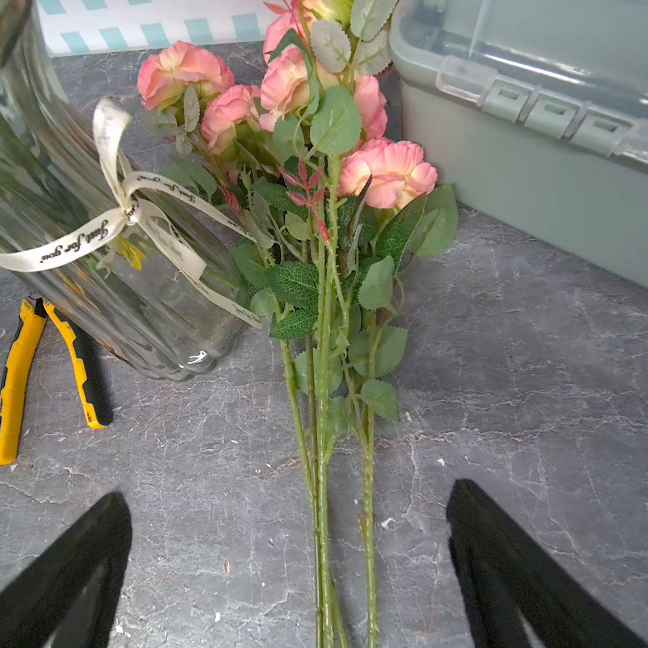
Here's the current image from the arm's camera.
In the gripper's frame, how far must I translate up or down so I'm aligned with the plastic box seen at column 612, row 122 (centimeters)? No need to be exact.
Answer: The up/down offset of the plastic box seen at column 612, row 122 from the tool axis, in the gripper's frame, is 9 cm up.
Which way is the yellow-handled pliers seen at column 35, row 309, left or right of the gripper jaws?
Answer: I'd say left.
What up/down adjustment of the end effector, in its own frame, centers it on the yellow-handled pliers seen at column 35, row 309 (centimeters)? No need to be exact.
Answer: In the end effector's frame, the vertical correction needed to align with the yellow-handled pliers seen at column 35, row 309 is 5 cm down.
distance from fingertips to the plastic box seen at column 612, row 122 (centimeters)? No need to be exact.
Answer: The fingertips are 19 cm from the plastic box seen at column 612, row 122.
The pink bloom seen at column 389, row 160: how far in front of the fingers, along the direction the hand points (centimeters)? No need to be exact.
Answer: Still 18 cm.
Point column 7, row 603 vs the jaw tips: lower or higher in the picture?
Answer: In the picture, point column 7, row 603 appears lower than the jaw tips.
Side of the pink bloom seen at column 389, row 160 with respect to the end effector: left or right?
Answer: Right!
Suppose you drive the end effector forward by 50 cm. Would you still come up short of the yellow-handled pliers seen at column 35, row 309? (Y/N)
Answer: N
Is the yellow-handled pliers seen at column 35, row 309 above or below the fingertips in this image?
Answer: In the image, the yellow-handled pliers seen at column 35, row 309 is above the fingertips.
